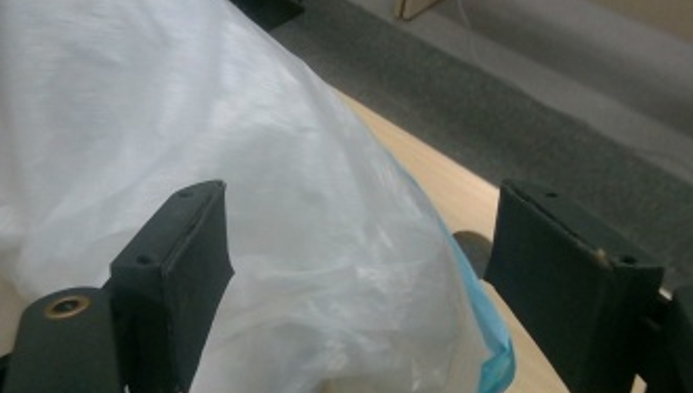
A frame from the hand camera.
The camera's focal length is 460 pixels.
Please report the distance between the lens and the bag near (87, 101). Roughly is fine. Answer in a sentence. The depth of the bag near (87, 101) is 5 inches.
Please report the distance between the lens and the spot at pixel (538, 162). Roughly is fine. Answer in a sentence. The depth of the spot at pixel (538, 162) is 55 inches.
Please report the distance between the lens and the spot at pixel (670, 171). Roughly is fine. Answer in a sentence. The depth of the spot at pixel (670, 171) is 57 inches.
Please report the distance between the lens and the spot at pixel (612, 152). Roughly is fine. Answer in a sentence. The depth of the spot at pixel (612, 152) is 57 inches.
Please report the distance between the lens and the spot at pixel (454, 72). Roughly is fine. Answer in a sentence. The depth of the spot at pixel (454, 72) is 64 inches.
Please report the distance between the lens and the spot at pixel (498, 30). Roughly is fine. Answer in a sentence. The depth of the spot at pixel (498, 30) is 71 inches.
